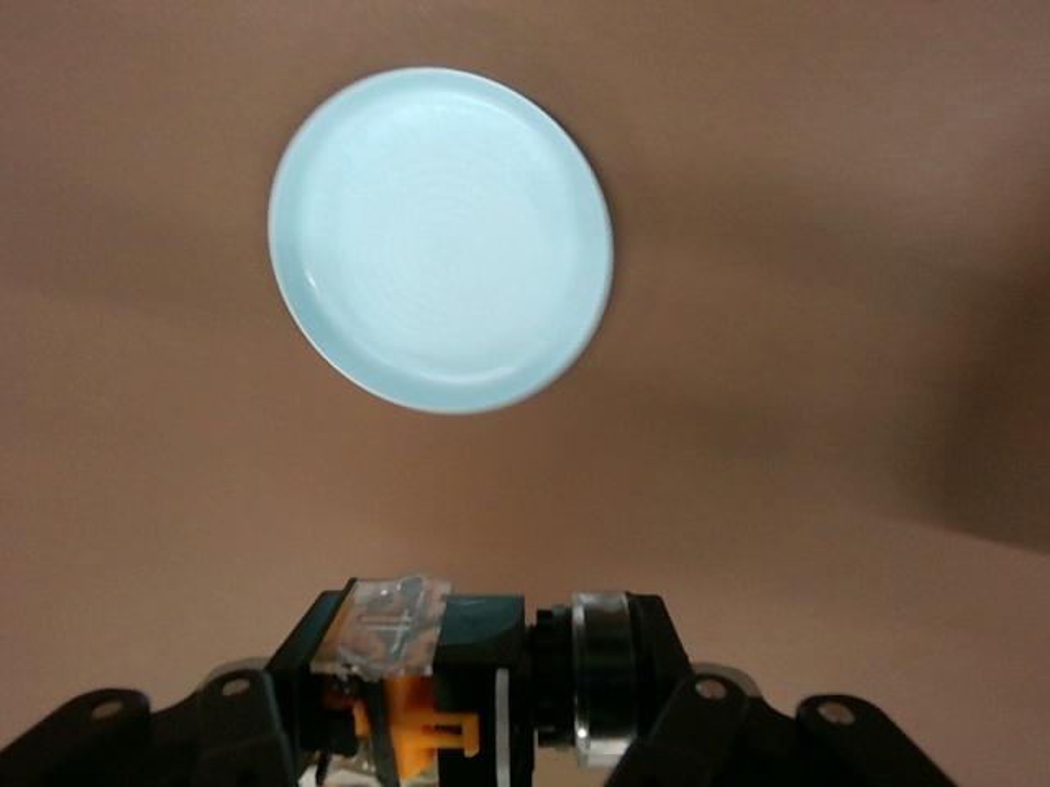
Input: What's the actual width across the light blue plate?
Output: About 18.6 cm across.
